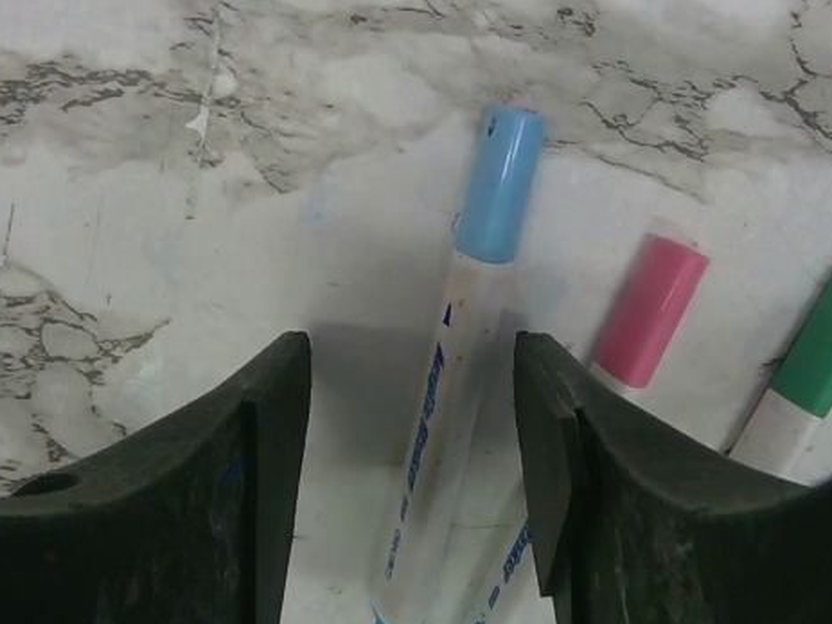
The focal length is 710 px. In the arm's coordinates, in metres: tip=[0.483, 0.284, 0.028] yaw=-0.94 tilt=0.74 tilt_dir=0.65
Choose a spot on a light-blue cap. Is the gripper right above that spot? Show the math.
Light-blue cap: pixel (500, 182)
Spot straight below the gripper: (414, 338)
Gap right in the image ≈ 0.018 m
Gap up in the image ≈ 0.034 m
Image right, in the arm's axes = (cos(yaw), sin(yaw)) = (cos(-0.94), sin(-0.94)) = (0.590, -0.808)
Image up, in the arm's axes = (-sin(yaw), cos(yaw)) = (0.808, 0.590)
Move = gap right * image right + gap up * image up = 0.018 * (0.590, -0.808) + 0.034 * (0.808, 0.590) = (0.038, 0.006) m
Goal = tip + move = (0.483, 0.284) + (0.038, 0.006) = (0.521, 0.290) m
Distance to move = sqrt(0.038^2 + 0.006^2) = 0.038 m
Lined up (within 0.02 m)? 0.038 >= 0.02, so no
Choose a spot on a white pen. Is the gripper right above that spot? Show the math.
White pen: pixel (442, 454)
Spot straight below the gripper: (414, 338)
Gap right in the image ≈ 0.006 m
Gap up in the image ≈ -0.024 m
Image right, in the arm's axes = (cos(yaw), sin(yaw)) = (cos(-0.94), sin(-0.94)) = (0.590, -0.808)
Image up, in the arm's axes = (-sin(yaw), cos(yaw)) = (0.808, 0.590)
Move = gap right * image right + gap up * image up = 0.006 * (0.590, -0.808) + (-0.024) * (0.808, 0.590) = (-0.016, -0.019) m
Goal = tip + move = (0.483, 0.284) + (-0.016, -0.019) = (0.467, 0.265) m
Distance to move = sqrt((-0.016)^2 + (-0.019)^2) = 0.025 m
Lined up (within 0.02 m)? 0.025 >= 0.02, so no
